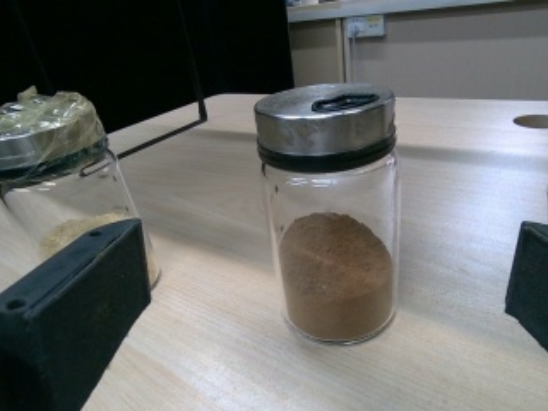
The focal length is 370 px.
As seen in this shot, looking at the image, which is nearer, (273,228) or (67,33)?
(273,228)

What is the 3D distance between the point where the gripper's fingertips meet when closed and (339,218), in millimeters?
32

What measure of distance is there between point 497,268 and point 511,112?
305mm

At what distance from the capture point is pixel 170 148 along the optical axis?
1.574 ft

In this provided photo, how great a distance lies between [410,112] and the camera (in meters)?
0.471

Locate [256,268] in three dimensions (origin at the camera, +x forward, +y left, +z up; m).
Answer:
(0.234, 0.011, -0.039)

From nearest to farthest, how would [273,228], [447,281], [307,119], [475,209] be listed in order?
1. [307,119]
2. [273,228]
3. [447,281]
4. [475,209]

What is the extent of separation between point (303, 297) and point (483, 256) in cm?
11.8

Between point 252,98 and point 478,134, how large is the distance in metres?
0.408

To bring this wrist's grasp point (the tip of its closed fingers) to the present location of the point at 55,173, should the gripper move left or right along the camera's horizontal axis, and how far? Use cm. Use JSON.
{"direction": "left", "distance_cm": 11.5}

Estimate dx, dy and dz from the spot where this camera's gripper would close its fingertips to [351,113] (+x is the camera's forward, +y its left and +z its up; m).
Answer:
(0.013, -0.012, 0.037)

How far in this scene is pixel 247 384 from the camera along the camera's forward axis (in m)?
0.162

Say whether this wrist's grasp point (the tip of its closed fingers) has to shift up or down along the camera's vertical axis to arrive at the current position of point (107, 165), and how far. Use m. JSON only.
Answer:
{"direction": "up", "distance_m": 0.027}

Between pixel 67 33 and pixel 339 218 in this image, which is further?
pixel 67 33

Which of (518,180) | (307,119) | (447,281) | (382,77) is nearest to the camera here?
(307,119)

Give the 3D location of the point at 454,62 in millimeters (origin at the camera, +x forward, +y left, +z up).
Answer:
(1482, -738, 584)

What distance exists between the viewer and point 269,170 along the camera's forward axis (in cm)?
14.7

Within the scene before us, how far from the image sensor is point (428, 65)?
1.550 m

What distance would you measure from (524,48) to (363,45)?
644mm

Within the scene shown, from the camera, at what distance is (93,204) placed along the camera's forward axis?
0.629 ft

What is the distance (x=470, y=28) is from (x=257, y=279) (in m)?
1.575

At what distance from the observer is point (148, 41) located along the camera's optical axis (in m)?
1.228

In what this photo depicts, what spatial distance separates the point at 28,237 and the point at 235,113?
43.1 centimetres

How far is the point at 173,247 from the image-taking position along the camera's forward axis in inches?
10.58

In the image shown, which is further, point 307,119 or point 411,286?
point 411,286

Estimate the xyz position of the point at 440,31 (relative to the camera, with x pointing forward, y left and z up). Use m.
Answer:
(1.458, -0.671, 0.698)

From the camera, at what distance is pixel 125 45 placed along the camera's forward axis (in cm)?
118.8
